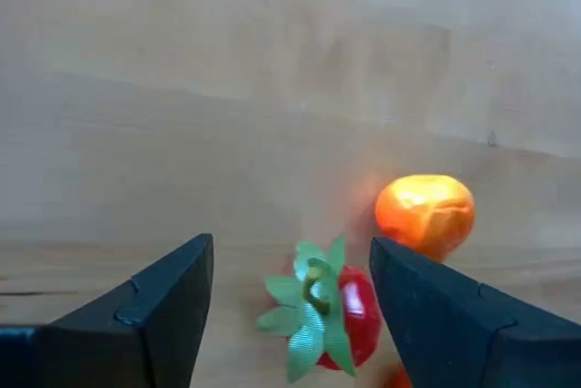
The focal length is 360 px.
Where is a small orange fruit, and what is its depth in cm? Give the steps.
Position in the image: (424, 214)
Endpoints: (382, 190), (470, 231)
Apparent size = √((470 - 382)² + (231 - 190)²) = 97 px
True size ≈ 3.2 cm
Distance from the camera = focal length × true size / apparent size = 360 × 3.2 / 97 = 11.9 cm
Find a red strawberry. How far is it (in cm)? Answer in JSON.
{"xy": [344, 319], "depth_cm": 10.7}
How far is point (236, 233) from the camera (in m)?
0.12
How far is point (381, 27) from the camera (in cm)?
13.7
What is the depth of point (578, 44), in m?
0.18
